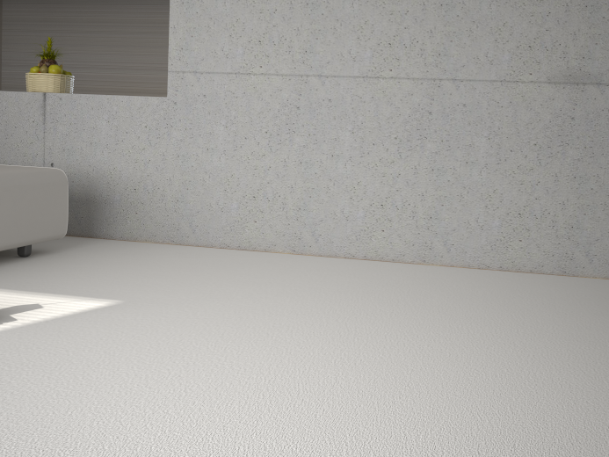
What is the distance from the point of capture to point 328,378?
2608mm

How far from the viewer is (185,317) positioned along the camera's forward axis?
338 centimetres

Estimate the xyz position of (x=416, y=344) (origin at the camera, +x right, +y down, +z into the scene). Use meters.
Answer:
(0.44, 0.46, 3.05)

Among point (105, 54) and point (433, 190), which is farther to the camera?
point (105, 54)

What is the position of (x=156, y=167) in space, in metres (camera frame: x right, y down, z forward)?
(-1.02, -0.43, 5.43)

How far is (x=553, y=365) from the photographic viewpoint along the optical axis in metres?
2.83

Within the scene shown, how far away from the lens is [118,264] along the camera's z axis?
181 inches

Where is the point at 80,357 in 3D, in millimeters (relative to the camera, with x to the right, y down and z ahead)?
(-773, 444, 2768)

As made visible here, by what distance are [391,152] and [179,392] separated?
288cm

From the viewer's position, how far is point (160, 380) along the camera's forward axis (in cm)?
255

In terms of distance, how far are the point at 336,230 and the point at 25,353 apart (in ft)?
8.70

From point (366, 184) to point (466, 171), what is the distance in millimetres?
653

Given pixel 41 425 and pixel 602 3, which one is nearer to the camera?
pixel 41 425

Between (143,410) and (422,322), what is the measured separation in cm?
151

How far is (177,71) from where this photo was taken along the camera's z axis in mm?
5316

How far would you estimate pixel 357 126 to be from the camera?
5014 millimetres

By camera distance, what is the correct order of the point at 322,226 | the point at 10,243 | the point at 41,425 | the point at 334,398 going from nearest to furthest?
1. the point at 41,425
2. the point at 334,398
3. the point at 10,243
4. the point at 322,226

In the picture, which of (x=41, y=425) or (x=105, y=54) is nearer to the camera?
(x=41, y=425)

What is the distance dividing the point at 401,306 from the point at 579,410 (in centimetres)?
144

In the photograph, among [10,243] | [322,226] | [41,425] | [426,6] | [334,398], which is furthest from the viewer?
[322,226]

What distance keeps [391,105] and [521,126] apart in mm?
831

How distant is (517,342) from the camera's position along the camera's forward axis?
3.14 m

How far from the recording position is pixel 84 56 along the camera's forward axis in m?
10.0
